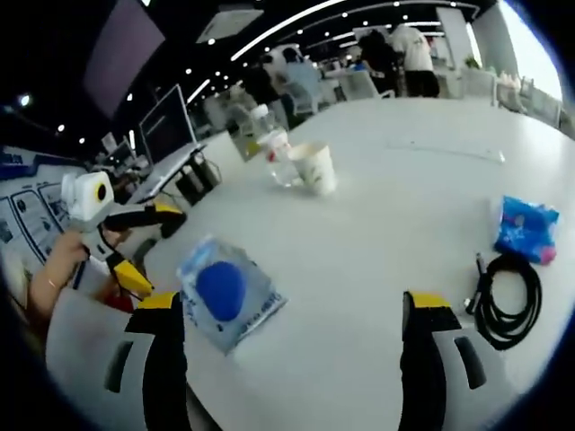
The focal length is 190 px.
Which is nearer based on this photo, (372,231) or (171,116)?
(372,231)

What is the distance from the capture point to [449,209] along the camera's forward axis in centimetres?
19.3

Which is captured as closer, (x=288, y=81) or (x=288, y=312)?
(x=288, y=312)

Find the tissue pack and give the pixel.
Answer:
(526, 228)

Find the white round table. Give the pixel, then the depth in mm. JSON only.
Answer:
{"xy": [386, 225], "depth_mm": 225}

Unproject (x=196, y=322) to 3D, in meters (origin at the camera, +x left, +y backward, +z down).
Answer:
(0.127, -0.201, 0.149)

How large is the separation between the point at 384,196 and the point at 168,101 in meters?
0.709

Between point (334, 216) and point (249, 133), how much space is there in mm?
2609

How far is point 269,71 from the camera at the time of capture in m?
2.292

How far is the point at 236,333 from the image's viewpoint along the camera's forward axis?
0.170 metres

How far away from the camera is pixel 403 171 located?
0.954ft

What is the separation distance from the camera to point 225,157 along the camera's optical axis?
1.857 meters

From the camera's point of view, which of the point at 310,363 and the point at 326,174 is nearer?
the point at 310,363

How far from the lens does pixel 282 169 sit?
0.369 m

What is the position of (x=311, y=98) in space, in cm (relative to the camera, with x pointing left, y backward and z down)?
(-27.0, -224.7, -154.0)

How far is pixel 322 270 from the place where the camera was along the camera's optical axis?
0.701ft

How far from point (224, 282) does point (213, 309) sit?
0.041 metres

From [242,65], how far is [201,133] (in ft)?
7.167

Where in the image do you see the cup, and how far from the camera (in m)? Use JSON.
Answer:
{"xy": [316, 168], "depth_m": 0.291}

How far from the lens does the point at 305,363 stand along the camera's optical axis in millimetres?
136
